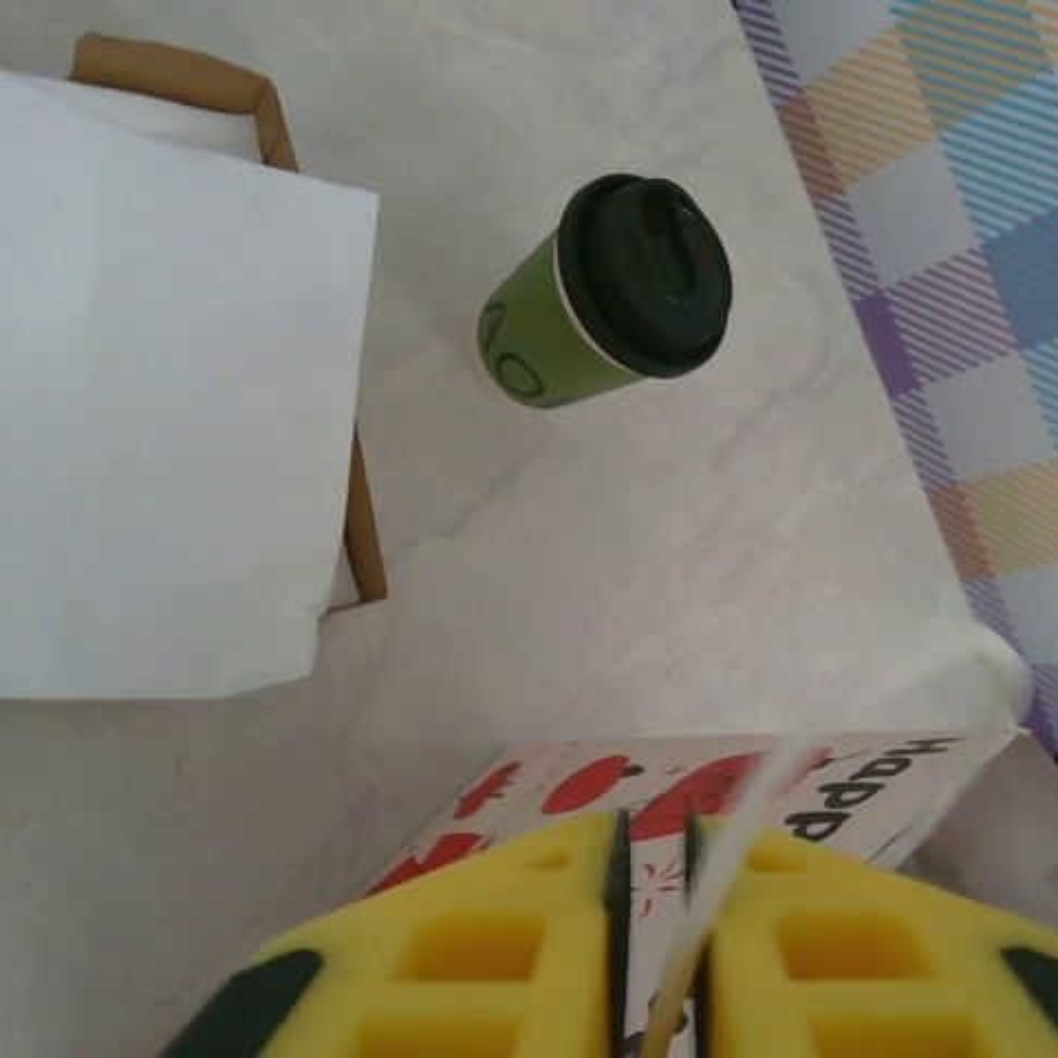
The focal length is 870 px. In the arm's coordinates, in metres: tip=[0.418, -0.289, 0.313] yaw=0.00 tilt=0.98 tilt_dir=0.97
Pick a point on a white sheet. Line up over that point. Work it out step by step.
White sheet: at (164, 298)
Where the gripper would land: (130, 819)
Gap right in the image ≈ -0.026 m, after correcting for the viewing angle (in raw pixels, the point is right of the landing spot)
Gap up in the image ≈ 0.174 m
Image right, in the arm's axes = (cos(yaw), sin(yaw)) = (cos(0.00), sin(0.00)) = (1.000, 0.000)
Image up, in the arm's axes = (-sin(yaw), cos(yaw)) = (0.000, 1.000)
Move = gap right × image right + gap up × image up = -0.026 × (1.000, 0.000) + 0.174 × (0.000, 1.000) = (-0.026, 0.174) m
Target = tip + move = (0.418, -0.289) + (-0.026, 0.174) = (0.392, -0.115) m
Length of the move = √((-0.026)² + 0.174²) = 0.176 m
Lined up to begin with (within 0.02 m)? 0.176 ≥ 0.02, so no
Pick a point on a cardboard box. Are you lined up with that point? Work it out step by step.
Cardboard box: at (164, 71)
Where the gripper would land: (130, 819)
Gap right in the image ≈ -0.040 m, after correcting for the viewing angle (in raw pixels, the point is right of the landing spot)
Gap up in the image ≈ 0.261 m
Image right, in the arm's axes = (cos(yaw), sin(yaw)) = (cos(0.00), sin(0.00)) = (1.000, 0.000)
Image up, in the arm's axes = (-sin(yaw), cos(yaw)) = (0.000, 1.000)
Move = gap right × image right + gap up × image up = -0.040 × (1.000, 0.000) + 0.261 × (0.000, 1.000) = (-0.040, 0.261) m
Target = tip + move = (0.418, -0.289) + (-0.040, 0.261) = (0.378, -0.028) m
Length of the move = √((-0.040)² + 0.261²) = 0.264 m
Lined up (within 0.02 m)? 0.264 ≥ 0.02, so no
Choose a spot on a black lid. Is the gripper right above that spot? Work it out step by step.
Black lid: at (644, 265)
Where the gripper would land: (130, 819)
Gap right in the image ≈ 0.129 m
Gap up in the image ≈ 0.214 m
Image right, in the arm's axes = (cos(yaw), sin(yaw)) = (cos(0.00), sin(0.00)) = (1.000, 0.000)
Image up, in the arm's axes = (-sin(yaw), cos(yaw)) = (0.000, 1.000)
Move = gap right × image right + gap up × image up = 0.129 × (1.000, 0.000) + 0.214 × (0.000, 1.000) = (0.129, 0.214) m
Target = tip + move = (0.418, -0.289) + (0.129, 0.214) = (0.547, -0.075) m
Length of the move = √(0.129² + 0.214²) = 0.250 m
Lined up (within 0.02 m)? 0.250 ≥ 0.02, so no
